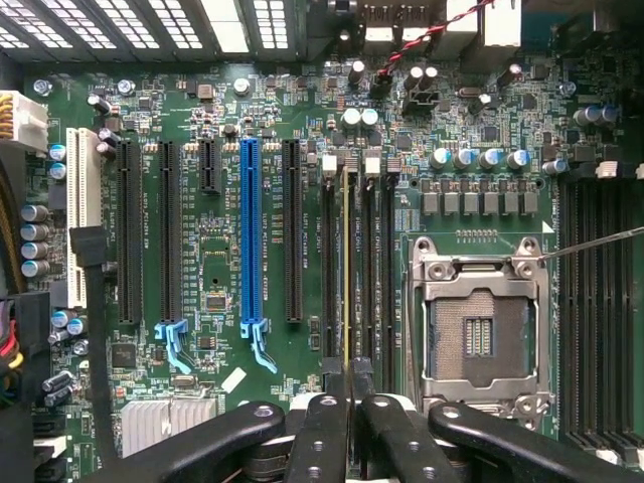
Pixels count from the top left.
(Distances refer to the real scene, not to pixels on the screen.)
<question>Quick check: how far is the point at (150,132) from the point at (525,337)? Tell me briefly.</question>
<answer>22.1cm</answer>
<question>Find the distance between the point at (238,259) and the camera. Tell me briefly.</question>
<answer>Approximately 20.3cm.</answer>
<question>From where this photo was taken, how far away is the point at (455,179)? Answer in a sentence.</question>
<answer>I'd estimate 20.5cm.</answer>
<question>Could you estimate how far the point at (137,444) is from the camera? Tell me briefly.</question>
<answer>Roughly 19.1cm from the viewpoint.</answer>
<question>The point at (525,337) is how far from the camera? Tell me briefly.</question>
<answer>Approximately 20.5cm.</answer>
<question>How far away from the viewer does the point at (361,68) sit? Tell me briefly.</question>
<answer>Looks like 19.2cm.</answer>
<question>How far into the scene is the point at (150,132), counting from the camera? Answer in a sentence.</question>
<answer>The depth is 20.1cm.</answer>
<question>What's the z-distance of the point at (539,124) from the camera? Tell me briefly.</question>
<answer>Depth: 20.7cm.</answer>
